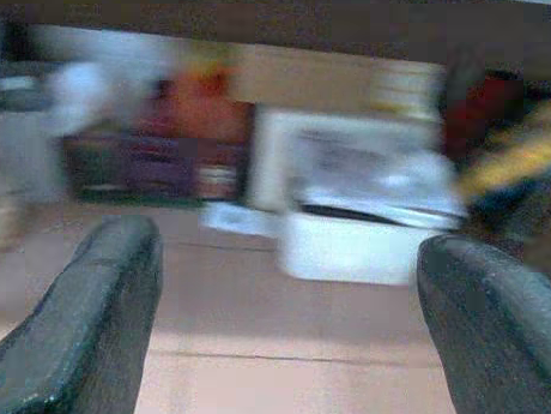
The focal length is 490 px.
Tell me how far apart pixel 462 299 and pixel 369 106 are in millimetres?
1002

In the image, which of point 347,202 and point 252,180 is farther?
point 252,180

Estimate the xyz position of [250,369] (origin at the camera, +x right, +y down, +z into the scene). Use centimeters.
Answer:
(-4.5, 29.7, 88.8)

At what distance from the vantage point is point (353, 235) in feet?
3.08

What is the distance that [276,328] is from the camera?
3.129 ft

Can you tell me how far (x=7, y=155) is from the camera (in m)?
0.99

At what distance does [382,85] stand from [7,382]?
1.06 metres

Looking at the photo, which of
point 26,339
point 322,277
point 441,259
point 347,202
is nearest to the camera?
point 26,339

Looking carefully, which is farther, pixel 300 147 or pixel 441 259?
pixel 300 147

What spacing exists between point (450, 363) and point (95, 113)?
1038mm

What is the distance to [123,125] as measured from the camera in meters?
1.05

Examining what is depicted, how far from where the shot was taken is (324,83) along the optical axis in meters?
0.99

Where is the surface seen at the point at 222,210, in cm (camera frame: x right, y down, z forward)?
(-12.6, 0.9, 115.7)

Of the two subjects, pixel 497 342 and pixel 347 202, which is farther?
pixel 347 202

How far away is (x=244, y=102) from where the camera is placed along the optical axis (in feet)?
3.40

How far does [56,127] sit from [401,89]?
72.9 cm

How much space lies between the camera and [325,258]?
993 millimetres

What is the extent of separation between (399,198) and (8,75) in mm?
818

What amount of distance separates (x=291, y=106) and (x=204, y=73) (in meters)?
0.20

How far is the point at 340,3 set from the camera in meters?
0.45

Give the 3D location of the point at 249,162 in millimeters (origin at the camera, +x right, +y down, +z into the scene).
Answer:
(-58, -101, 1116)

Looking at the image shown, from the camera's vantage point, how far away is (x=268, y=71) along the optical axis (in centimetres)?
96.0

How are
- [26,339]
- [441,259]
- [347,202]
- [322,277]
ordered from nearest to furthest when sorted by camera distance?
[26,339] → [441,259] → [347,202] → [322,277]
